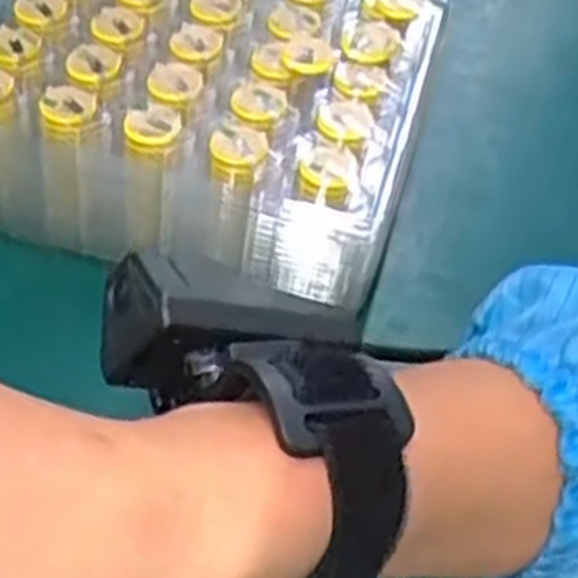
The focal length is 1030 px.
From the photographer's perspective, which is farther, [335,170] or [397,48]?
[397,48]

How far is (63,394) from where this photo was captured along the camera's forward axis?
37.5 cm

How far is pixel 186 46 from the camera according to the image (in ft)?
1.269

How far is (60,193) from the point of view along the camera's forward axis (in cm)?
36.3

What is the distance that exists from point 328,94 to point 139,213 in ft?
0.258

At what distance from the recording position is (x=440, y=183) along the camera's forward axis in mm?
432

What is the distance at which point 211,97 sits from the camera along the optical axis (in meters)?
0.370

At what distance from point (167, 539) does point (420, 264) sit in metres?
0.222

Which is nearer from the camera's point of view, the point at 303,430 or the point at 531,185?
the point at 303,430

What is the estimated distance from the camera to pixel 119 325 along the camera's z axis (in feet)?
0.883

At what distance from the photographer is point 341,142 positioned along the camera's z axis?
36.0 cm

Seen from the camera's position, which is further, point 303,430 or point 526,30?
point 526,30

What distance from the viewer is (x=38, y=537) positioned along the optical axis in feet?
0.608

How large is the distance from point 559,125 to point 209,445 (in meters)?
0.300

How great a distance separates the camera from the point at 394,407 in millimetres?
239

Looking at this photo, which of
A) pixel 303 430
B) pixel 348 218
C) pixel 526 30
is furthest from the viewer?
pixel 526 30

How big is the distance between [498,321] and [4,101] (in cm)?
18.4

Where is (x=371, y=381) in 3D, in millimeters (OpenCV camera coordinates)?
(19, 22, 242)

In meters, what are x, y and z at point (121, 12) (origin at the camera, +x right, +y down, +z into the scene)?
(-0.064, -0.104, 0.394)

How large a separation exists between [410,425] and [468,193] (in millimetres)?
213

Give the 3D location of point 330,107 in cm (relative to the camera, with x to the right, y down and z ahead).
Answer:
(1.4, -6.3, 36.7)

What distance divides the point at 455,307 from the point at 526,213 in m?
0.068

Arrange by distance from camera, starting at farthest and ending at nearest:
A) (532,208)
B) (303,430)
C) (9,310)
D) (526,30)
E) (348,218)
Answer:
1. (526,30)
2. (532,208)
3. (9,310)
4. (348,218)
5. (303,430)
